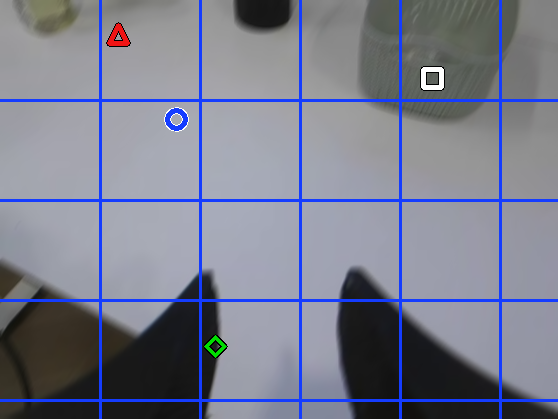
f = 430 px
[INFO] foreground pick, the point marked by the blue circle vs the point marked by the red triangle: The point marked by the blue circle
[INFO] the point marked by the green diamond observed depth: 11.1 centimetres
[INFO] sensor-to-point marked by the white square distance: 44.0 centimetres
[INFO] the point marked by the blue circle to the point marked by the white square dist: 27.7 centimetres
